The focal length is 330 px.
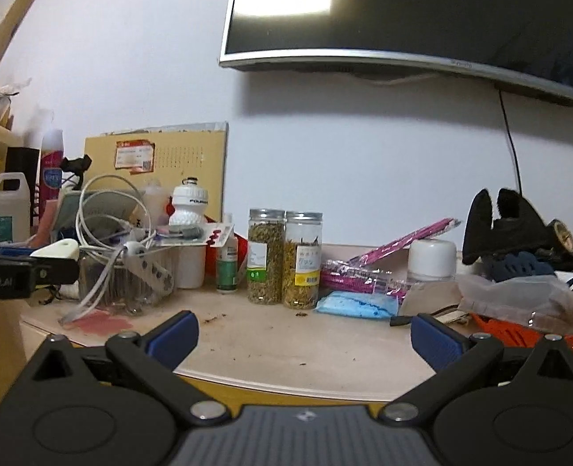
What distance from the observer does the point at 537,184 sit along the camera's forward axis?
1.859ft

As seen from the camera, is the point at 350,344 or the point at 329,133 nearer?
the point at 350,344

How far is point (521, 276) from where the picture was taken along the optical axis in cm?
30.7

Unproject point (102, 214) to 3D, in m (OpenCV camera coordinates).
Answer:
(-0.305, -0.031, 0.487)

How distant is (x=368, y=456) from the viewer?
0.043m

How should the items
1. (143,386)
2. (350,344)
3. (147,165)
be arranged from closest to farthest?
1. (143,386)
2. (350,344)
3. (147,165)

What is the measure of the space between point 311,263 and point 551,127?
64.3cm

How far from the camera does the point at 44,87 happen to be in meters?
0.806

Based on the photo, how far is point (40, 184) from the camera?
63.8 centimetres

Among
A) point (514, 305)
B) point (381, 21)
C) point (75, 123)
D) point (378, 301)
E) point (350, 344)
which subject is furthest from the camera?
point (75, 123)

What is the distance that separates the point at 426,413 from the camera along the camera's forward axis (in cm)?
5.3

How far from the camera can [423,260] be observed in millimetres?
504

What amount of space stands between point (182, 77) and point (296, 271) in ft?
1.793

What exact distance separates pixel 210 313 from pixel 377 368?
9.72 inches

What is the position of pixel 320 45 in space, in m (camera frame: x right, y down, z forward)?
(0.060, -0.354, 0.549)

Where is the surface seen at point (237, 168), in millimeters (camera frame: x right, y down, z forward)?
(-105, -137, 690)

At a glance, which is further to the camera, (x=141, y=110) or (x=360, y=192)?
(x=141, y=110)

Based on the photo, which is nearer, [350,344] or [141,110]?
[350,344]

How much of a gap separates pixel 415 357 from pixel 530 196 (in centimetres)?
51.5

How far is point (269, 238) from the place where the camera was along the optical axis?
50.2 centimetres

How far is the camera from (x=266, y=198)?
0.682 metres

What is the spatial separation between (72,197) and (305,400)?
0.422 metres

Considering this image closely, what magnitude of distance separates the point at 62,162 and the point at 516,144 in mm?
949
